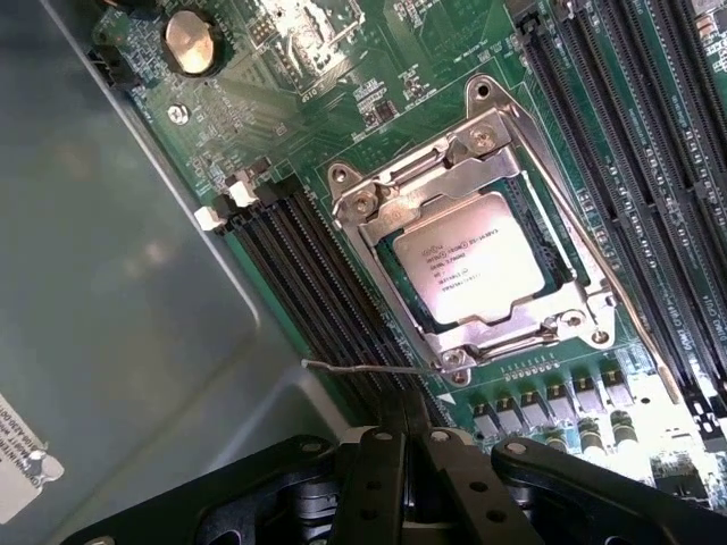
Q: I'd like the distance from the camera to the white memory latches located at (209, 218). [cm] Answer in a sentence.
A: From where the picture was taken, the white memory latches located at (209, 218) is about 16.7 cm away.
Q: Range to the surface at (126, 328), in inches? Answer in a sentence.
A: Seen from the camera, the surface at (126, 328) lies at a depth of 5.7 in.
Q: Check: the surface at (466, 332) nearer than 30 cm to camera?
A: yes
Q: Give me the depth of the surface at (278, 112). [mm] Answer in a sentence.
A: From where the picture was taken, the surface at (278, 112) is about 161 mm away.
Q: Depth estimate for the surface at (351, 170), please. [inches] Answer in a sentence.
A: The surface at (351, 170) is at a depth of 6.3 in.
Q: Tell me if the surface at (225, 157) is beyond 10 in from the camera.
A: no
